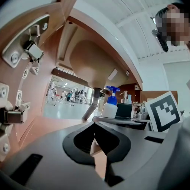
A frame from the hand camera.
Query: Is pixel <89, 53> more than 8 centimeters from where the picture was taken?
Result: yes
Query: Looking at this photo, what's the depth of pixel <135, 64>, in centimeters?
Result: about 213.8 centimeters
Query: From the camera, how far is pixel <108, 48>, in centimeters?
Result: about 12.8 centimeters
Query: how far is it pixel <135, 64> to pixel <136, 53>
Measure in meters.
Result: about 0.524 meters
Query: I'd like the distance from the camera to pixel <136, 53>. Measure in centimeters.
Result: about 178.8 centimeters
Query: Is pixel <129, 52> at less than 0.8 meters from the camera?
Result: no
